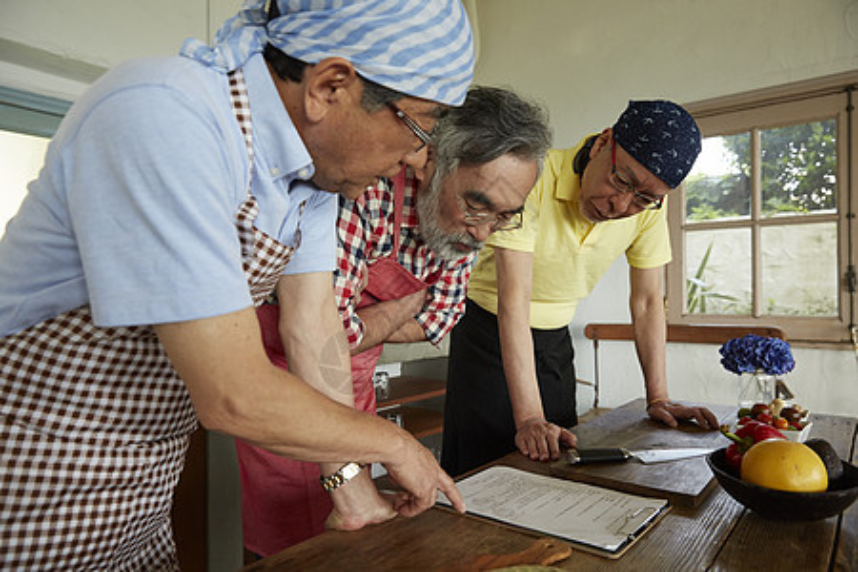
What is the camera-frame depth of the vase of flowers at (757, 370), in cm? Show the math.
Opposite edges: (719, 362), (795, 362)
Real span across the line of sight ≈ 21.8 cm
Apparent span = 795 − 719 = 76 px
Focal length ≈ 570 px
Depth = focal length × real span / apparent span = 570 × 21.8 / 76 = 163.5 cm
